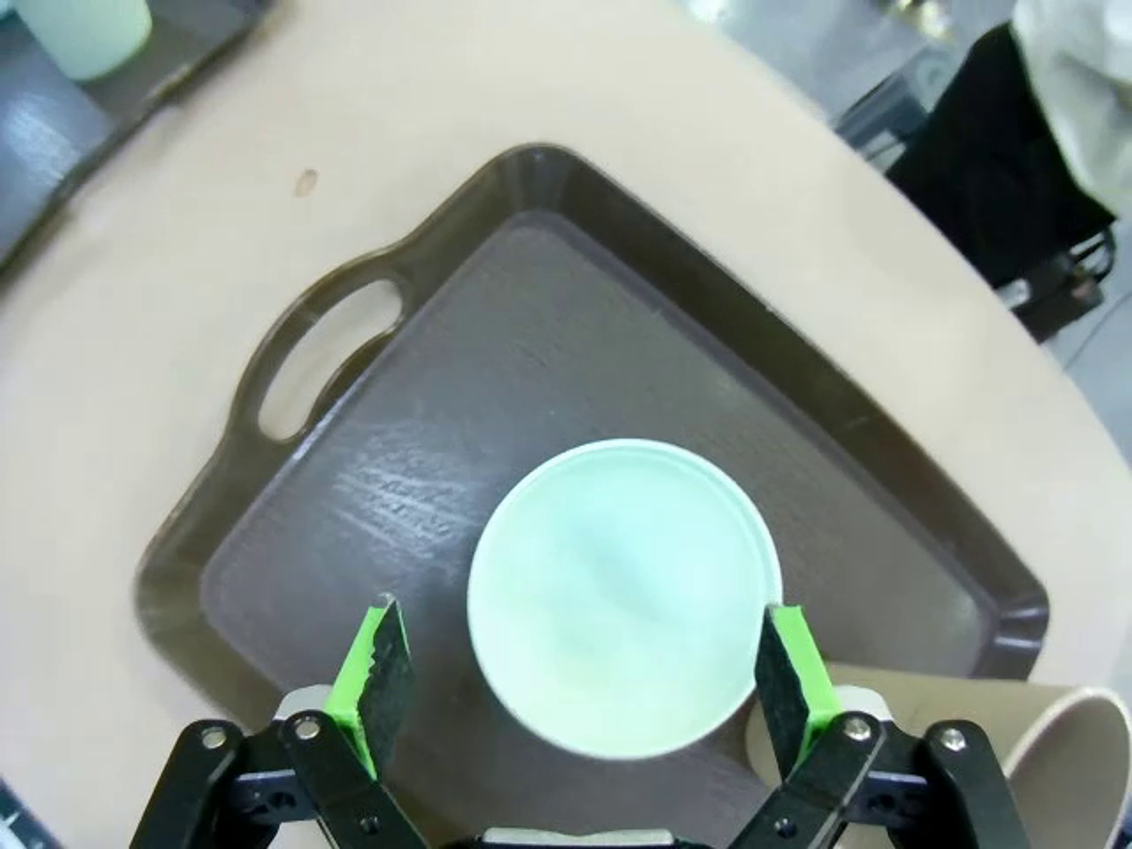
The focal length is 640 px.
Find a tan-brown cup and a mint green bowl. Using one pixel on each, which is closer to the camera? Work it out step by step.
Tan-brown cup: pixel (1042, 752), depth ~ 16.4 cm
Mint green bowl: pixel (623, 593), depth ~ 22.4 cm
Depths: 16.4 < 22.4
Answer: tan-brown cup
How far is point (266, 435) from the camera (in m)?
0.246
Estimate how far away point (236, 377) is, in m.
0.259
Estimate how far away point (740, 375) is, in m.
0.296
